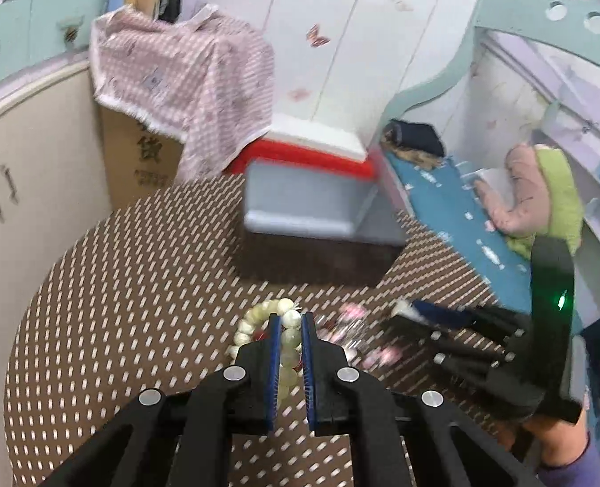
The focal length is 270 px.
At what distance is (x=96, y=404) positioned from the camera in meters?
0.127

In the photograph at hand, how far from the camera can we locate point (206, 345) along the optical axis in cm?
19.0

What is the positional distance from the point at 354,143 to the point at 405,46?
664 millimetres

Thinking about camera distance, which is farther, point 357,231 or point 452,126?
point 452,126

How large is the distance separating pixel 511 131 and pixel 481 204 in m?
0.725

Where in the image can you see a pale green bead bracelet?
[254,321]

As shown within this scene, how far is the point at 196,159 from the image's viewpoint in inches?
28.82

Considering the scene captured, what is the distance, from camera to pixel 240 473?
12.9 centimetres

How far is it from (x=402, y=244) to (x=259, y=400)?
19.4cm

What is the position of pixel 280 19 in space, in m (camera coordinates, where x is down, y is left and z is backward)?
(-1.157, 0.093, -1.058)

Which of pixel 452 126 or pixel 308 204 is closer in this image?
pixel 308 204

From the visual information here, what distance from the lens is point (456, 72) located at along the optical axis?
1.162 meters

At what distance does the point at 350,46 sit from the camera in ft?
3.826

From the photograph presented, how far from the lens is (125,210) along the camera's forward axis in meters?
0.258

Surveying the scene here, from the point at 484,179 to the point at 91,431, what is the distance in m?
1.744

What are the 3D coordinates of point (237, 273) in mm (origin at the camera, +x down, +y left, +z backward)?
(27, 56, -242)

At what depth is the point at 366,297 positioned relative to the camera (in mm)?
264
